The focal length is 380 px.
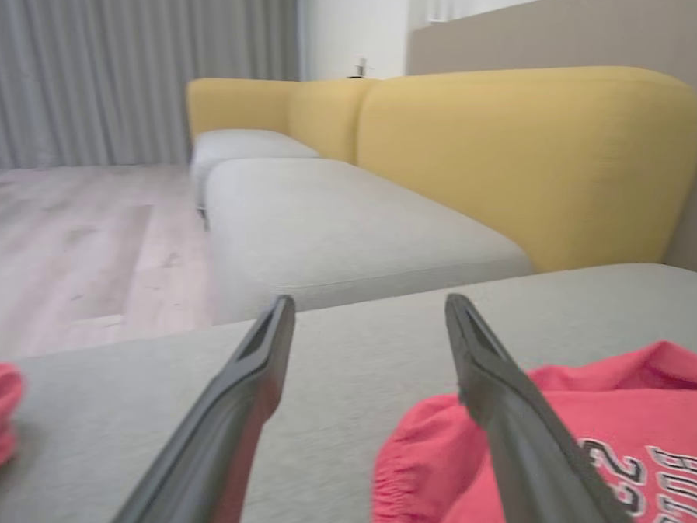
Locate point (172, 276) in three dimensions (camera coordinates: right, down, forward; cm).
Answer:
(-61.7, 5.2, 135.5)

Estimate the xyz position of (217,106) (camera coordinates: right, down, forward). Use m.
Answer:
(-0.910, -1.084, 2.736)

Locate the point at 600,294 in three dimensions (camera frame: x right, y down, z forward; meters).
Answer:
(0.320, 0.042, 0.459)

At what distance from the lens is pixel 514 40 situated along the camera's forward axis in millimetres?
1158

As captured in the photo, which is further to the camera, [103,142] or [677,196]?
[103,142]

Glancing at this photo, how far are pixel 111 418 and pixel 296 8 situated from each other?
3.825 metres

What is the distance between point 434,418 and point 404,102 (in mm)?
1224

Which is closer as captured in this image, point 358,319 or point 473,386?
point 473,386

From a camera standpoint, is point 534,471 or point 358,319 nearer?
point 534,471

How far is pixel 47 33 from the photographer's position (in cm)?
281.1

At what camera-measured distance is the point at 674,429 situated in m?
0.186

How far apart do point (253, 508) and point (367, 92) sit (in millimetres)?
1620

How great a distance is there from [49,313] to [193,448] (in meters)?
1.354

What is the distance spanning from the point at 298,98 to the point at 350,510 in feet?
8.219

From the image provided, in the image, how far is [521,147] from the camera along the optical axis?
0.803 meters

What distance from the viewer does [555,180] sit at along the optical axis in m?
0.728

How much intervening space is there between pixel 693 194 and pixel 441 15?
1405 mm

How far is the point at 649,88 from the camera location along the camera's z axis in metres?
0.629

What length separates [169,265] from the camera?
1.440 metres

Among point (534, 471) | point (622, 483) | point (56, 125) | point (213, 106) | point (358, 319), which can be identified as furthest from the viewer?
point (56, 125)

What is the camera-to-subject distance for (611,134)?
64.3cm

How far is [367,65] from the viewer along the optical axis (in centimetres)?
216.8

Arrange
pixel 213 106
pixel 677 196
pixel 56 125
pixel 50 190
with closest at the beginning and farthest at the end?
pixel 677 196 → pixel 50 190 → pixel 213 106 → pixel 56 125
